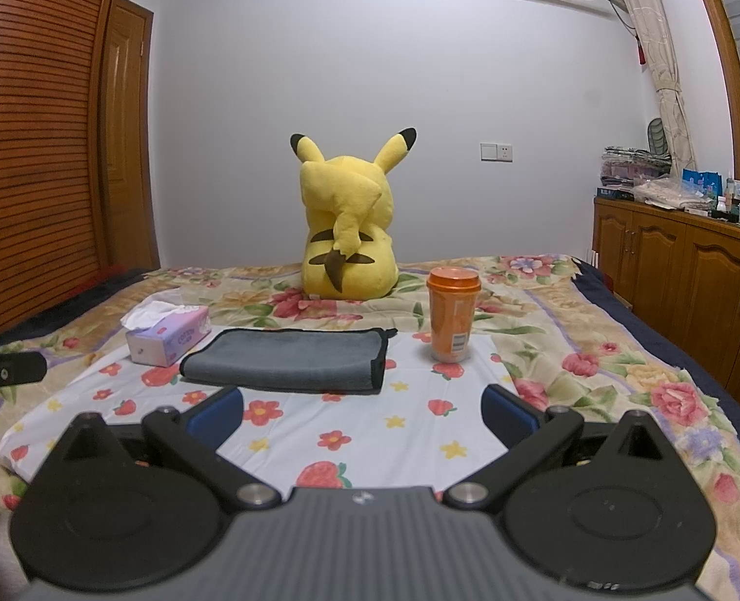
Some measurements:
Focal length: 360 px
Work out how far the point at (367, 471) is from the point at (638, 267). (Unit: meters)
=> 1.584 m
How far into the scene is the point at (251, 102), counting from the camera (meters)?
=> 1.651 m
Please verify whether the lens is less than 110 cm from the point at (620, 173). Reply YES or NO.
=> NO
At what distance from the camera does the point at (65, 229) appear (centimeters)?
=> 74.8 cm
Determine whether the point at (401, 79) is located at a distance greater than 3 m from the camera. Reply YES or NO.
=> NO
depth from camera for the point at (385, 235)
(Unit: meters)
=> 0.930 m
